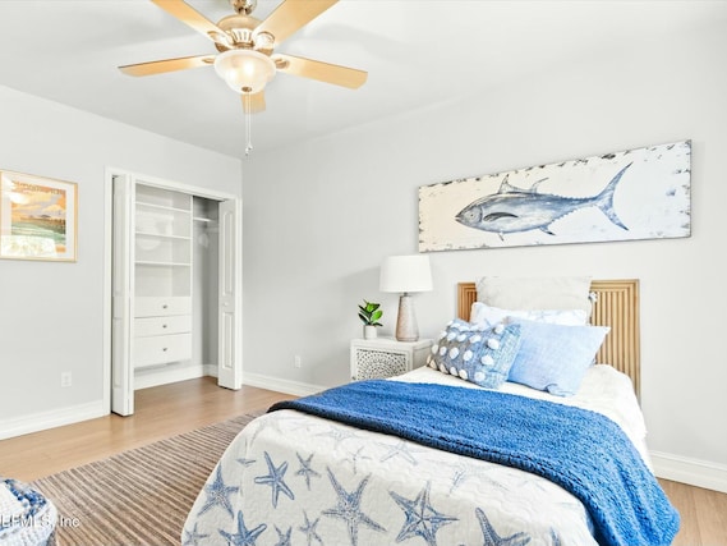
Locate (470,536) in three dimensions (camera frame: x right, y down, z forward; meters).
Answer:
(0.26, 0.64, 1.06)

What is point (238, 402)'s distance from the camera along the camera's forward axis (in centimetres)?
409

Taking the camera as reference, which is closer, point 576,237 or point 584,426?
point 584,426

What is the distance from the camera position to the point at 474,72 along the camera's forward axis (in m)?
2.97

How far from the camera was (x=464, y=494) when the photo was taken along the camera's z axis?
3.68 ft

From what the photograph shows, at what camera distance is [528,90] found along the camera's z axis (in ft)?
10.0

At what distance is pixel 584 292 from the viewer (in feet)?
8.92

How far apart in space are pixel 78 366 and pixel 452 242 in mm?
3200

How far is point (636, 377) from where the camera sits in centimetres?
268

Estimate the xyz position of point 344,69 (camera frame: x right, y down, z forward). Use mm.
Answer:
(-99, -1031, 2189)

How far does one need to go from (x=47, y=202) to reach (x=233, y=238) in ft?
5.68

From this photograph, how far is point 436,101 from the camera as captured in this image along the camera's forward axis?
135 inches

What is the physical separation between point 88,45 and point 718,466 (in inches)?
171

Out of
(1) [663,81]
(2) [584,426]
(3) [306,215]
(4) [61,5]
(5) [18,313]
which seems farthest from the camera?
(3) [306,215]

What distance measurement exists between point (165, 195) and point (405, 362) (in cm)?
348

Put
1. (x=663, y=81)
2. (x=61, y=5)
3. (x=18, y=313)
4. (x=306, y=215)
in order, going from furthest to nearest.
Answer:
1. (x=306, y=215)
2. (x=18, y=313)
3. (x=663, y=81)
4. (x=61, y=5)

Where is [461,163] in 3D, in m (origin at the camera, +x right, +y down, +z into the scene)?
(0.76, -0.85, 3.36)

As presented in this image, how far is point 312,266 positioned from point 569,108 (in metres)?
2.52

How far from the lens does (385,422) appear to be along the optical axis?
4.97 ft

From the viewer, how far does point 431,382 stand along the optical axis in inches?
88.5

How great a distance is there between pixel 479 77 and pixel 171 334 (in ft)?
12.9

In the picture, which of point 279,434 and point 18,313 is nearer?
point 279,434

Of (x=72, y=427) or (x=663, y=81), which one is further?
(x=72, y=427)
